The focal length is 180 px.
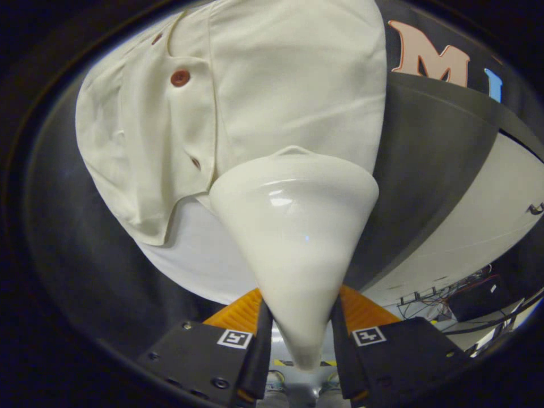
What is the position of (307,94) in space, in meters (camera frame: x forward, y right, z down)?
(0.109, 0.022, -0.092)

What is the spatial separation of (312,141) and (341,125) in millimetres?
28

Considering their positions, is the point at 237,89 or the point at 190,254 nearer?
the point at 237,89

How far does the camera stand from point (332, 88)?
0.102 meters

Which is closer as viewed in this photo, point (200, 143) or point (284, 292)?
point (284, 292)

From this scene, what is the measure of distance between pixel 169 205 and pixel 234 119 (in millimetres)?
134

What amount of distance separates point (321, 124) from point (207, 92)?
9.9 cm

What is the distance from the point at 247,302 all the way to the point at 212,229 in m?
0.121

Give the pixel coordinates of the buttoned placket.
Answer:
(181, 79)

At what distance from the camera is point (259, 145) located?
0.458 feet

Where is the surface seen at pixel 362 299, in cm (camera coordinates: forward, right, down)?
(9.5, 5.7, 7.4)

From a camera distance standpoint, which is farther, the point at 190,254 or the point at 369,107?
the point at 190,254

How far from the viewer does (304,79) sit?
10.0 cm

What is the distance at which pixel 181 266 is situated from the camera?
10.60 inches

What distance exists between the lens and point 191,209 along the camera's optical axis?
19.5 cm

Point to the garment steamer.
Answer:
(294, 226)

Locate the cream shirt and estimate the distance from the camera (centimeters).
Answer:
(232, 102), 12.0 centimeters

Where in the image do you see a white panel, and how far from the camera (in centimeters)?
[199, 261], 25.0 centimeters

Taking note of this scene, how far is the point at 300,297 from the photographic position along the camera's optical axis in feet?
0.300

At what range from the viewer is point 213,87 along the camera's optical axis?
11.0 cm

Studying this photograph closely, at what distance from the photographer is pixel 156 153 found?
0.487ft
